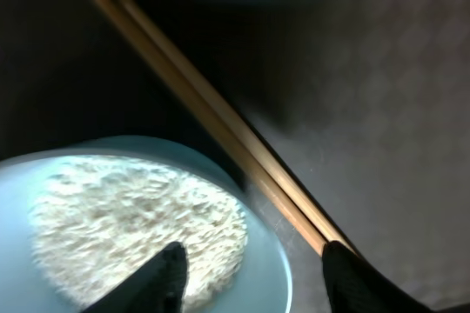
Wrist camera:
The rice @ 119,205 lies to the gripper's left.
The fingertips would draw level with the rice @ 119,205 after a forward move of 1.0 inches.
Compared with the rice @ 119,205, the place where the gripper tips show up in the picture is lower.
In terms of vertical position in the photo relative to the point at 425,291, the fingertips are further up.
